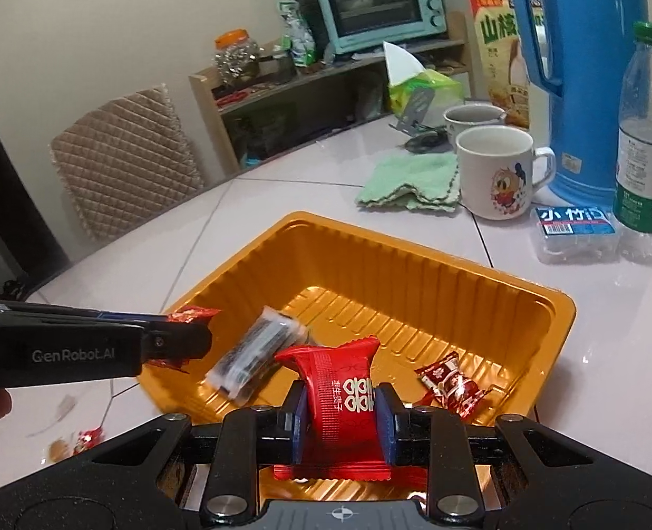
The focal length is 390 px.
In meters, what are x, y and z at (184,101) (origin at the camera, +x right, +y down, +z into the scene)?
(-0.519, -0.604, 1.295)

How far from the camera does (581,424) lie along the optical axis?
0.700 feet

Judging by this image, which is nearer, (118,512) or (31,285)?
(118,512)

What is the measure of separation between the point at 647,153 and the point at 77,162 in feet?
4.395

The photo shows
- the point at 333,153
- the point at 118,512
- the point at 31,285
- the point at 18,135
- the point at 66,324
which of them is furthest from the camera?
the point at 31,285

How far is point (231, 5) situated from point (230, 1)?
16 millimetres

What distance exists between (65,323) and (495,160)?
1.206 ft

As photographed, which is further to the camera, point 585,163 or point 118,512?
point 585,163

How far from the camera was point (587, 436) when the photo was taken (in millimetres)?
205

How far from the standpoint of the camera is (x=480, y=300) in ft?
0.861

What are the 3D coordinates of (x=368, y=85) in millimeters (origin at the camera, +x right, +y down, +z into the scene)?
(144, -631, 1280)

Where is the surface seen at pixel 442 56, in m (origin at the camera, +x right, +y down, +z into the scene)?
(0.411, -0.764, 1.248)

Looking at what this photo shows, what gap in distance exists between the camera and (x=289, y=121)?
146.4 centimetres

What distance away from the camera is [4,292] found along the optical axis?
231.6 centimetres

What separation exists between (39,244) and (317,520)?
3407 mm

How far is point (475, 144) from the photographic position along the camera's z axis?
408 mm

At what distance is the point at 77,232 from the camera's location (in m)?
1.346

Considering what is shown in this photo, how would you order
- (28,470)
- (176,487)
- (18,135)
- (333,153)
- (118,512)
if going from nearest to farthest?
(118,512) → (176,487) → (28,470) → (333,153) → (18,135)

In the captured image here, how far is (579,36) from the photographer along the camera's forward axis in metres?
0.283

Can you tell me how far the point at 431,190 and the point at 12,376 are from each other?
0.433 m

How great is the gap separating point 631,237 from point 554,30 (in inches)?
8.82

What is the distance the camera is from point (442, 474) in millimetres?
63

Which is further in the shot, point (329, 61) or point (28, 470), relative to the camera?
point (329, 61)
